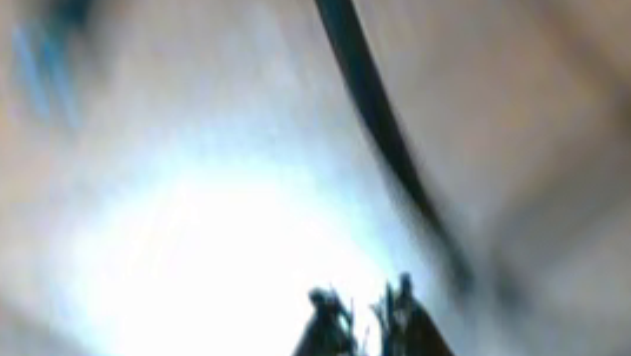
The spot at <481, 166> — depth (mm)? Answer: about 176mm
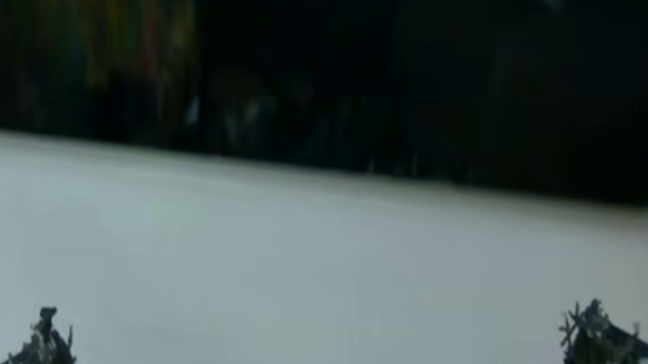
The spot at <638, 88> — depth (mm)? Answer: about 702mm
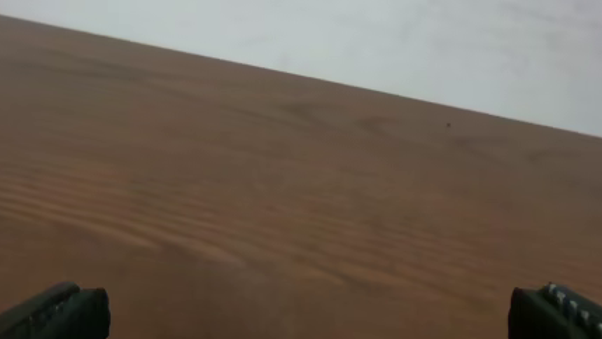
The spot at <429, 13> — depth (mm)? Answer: about 554mm
